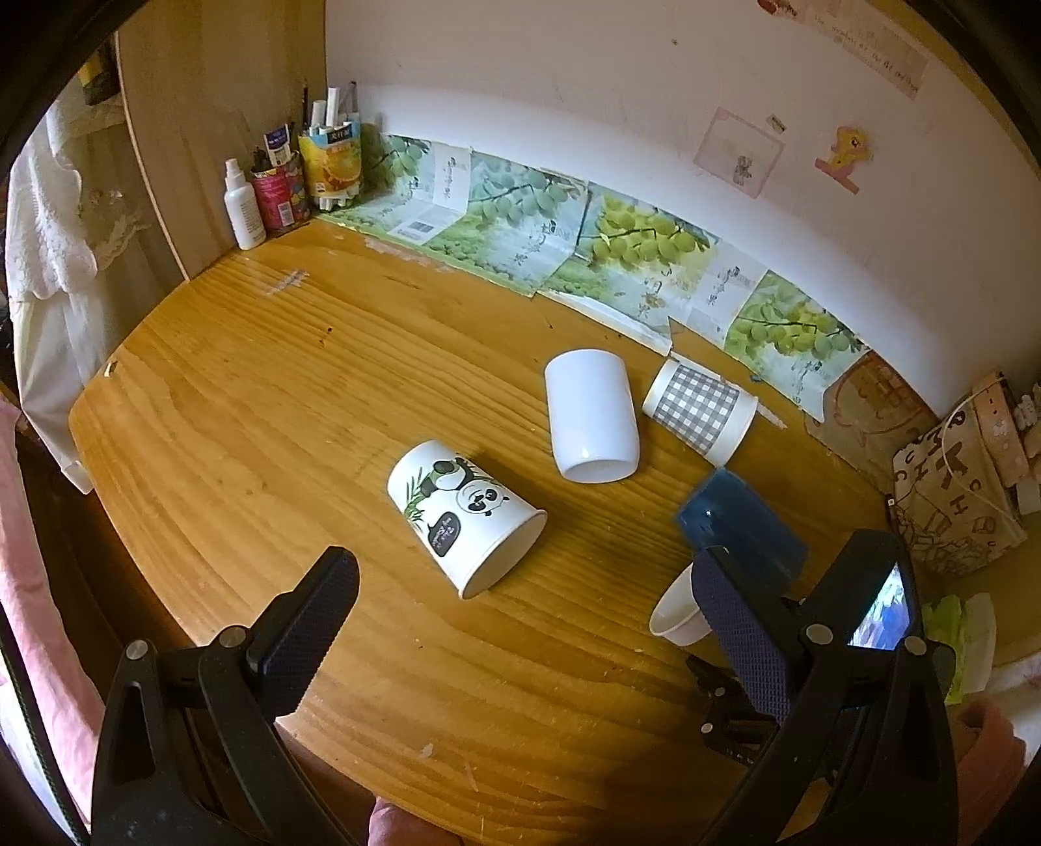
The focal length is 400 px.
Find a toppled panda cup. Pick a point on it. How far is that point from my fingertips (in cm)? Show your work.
Where the fingertips would meet: at (520, 539), depth ≈ 13.1 cm
Toppled panda cup: at (466, 510), depth ≈ 21.5 cm
Forward = object depth − fingertip depth = 21.5 − 13.1 = 8.4 cm
Right of the fingertips ≈ -3.0 cm
Down from the fingertips ≈ 0.6 cm
Straight-line distance = √(forward² + right² + down²) = √(8.4² + (-3.0)² + 0.6²) = 8.9 cm
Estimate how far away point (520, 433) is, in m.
0.318
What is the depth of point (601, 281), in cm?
43.0
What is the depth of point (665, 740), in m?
0.209
